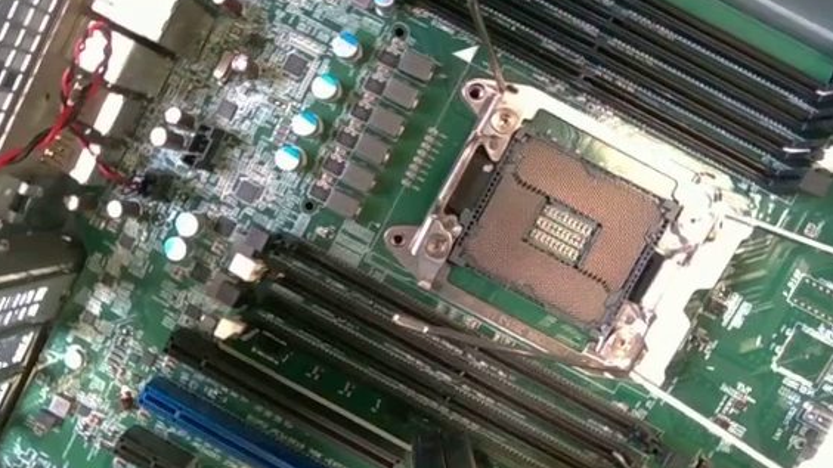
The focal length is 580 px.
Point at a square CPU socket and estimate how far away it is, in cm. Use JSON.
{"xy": [564, 234], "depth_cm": 19.7}
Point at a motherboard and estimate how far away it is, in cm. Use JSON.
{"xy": [591, 265], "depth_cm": 19.6}
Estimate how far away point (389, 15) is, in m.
0.196
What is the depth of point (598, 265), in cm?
19.5
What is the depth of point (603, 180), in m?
0.194
